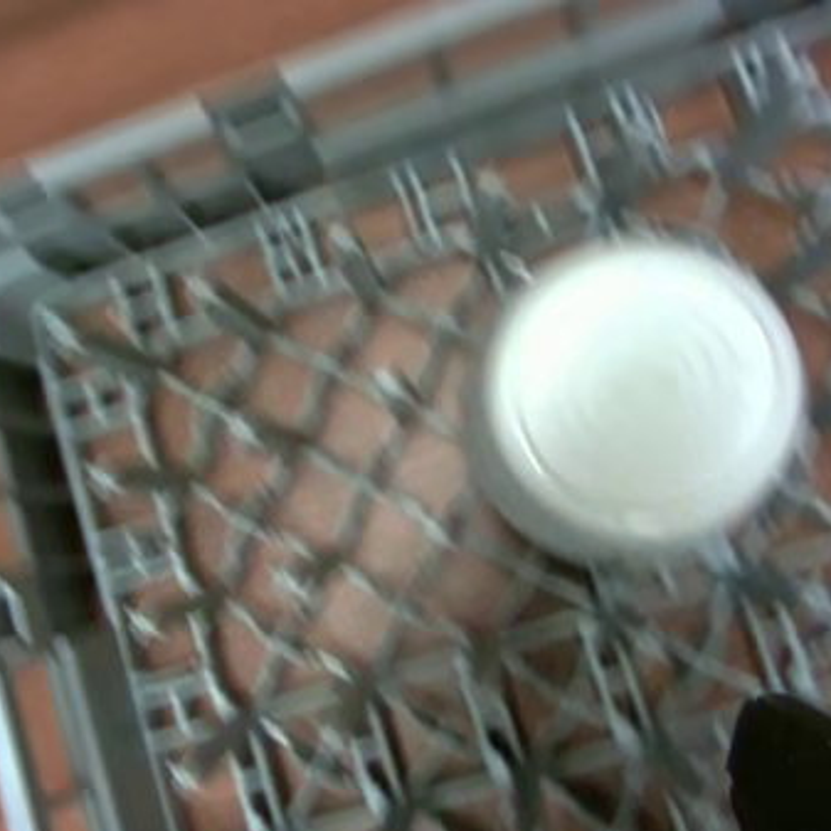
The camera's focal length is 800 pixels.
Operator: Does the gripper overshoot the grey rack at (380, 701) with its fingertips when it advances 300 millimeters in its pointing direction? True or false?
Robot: True.
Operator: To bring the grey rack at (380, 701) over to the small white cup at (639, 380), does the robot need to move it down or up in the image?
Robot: Up.
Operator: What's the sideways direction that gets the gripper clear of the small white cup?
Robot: Left.
